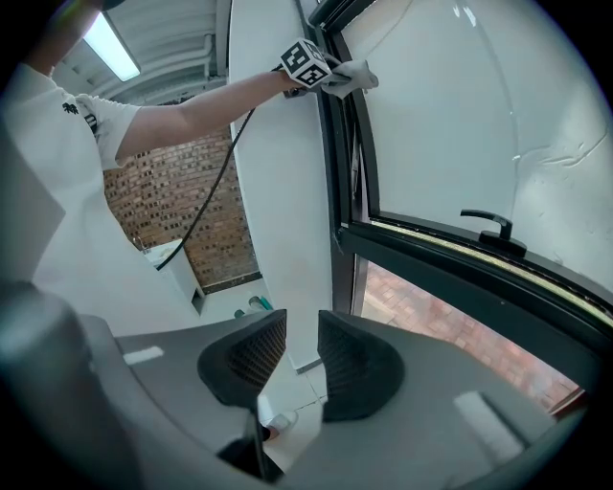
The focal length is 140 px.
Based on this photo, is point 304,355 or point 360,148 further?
point 304,355

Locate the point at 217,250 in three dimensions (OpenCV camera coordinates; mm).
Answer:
(-966, 102, 1476)

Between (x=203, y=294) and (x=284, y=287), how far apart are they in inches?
63.30

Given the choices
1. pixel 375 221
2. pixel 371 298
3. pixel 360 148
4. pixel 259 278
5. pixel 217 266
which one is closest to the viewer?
pixel 360 148

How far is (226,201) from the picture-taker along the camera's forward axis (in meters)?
1.377

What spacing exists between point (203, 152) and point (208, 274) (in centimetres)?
132.8

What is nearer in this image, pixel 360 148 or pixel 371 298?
pixel 360 148

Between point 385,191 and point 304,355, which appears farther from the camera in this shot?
point 304,355

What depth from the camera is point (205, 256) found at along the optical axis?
1.431 meters

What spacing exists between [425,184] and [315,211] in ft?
1.067

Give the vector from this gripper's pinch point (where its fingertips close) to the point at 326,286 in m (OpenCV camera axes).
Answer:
(0.097, 0.138, 0.481)

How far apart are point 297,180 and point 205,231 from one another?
1.408 metres

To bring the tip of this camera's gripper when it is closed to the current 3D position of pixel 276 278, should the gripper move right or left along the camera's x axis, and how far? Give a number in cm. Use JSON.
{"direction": "left", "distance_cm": 8.9}

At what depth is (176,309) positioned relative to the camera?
1.066m

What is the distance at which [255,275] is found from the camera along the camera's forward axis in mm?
1729

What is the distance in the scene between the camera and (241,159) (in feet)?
1.080

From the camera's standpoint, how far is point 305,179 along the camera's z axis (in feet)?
1.360

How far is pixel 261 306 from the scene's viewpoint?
1.184m

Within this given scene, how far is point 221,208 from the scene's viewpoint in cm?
137.5

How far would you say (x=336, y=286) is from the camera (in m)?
0.593

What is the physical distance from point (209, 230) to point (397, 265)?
1.643 metres

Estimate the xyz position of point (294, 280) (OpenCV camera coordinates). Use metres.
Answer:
(-0.036, 0.144, 0.512)

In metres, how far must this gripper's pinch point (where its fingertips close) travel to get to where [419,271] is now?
0.290

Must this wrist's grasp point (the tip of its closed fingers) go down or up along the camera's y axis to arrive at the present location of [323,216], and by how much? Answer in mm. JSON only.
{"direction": "up", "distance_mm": 135}

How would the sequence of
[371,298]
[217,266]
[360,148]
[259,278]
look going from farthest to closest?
[259,278] > [217,266] > [371,298] > [360,148]

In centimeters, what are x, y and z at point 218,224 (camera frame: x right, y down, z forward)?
(-91.1, -17.8, 140.6)

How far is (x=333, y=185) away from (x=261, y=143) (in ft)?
0.789
